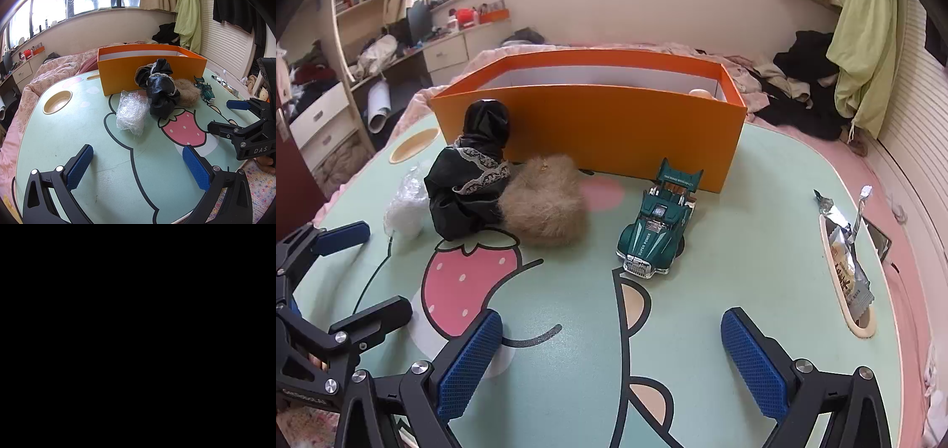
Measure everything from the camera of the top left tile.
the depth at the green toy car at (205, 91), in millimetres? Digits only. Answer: 167
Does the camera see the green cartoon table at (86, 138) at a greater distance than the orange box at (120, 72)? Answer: no
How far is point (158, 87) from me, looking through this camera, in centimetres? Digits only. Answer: 11.4
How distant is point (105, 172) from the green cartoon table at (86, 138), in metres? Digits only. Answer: 0.051
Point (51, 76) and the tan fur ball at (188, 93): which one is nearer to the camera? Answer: tan fur ball at (188, 93)
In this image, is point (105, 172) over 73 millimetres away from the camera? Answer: yes
